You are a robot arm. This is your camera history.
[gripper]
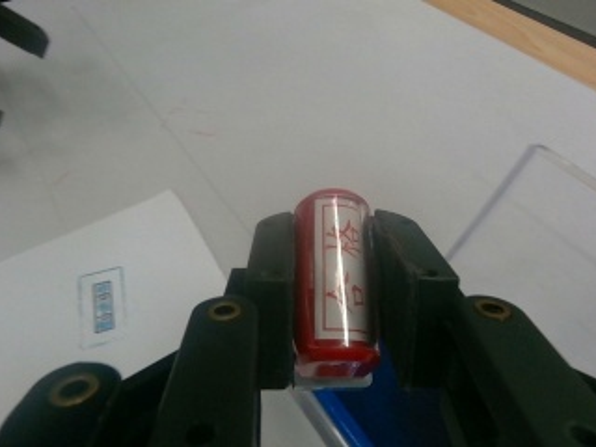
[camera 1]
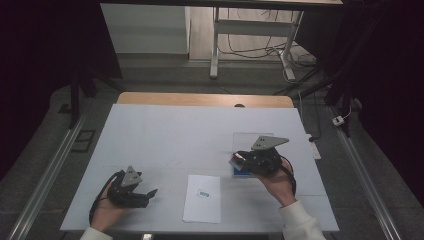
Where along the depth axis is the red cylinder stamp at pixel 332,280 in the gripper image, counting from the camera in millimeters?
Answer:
92mm
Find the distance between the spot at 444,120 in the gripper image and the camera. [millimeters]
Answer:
305mm
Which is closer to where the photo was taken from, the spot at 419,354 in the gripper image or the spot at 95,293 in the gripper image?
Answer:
the spot at 419,354 in the gripper image
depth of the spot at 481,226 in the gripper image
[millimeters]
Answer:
246mm
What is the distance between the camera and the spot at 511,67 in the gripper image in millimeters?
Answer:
346mm
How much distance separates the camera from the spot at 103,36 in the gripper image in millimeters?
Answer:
380mm
